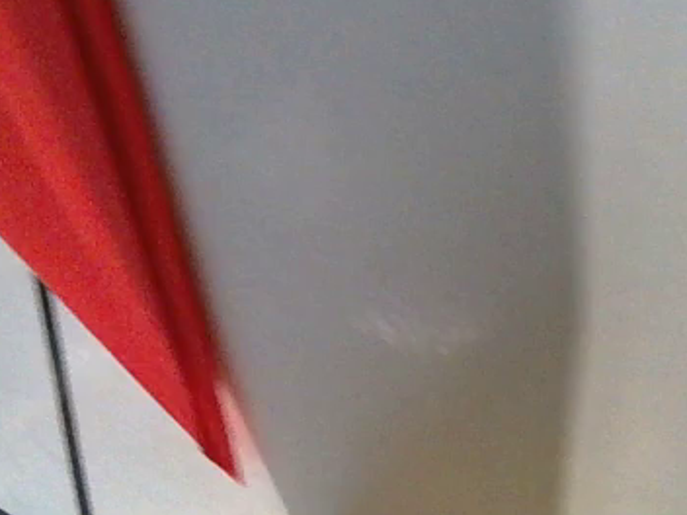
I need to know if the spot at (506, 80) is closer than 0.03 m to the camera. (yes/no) no
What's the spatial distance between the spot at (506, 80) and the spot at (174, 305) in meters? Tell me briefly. Close to 0.050 m.
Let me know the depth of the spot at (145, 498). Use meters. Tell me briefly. About 0.114 m.
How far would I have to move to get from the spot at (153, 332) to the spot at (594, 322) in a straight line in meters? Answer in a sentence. That's roughly 0.054 m.
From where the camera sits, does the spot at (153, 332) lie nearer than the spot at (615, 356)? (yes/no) no
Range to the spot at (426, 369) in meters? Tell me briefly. About 0.077 m.
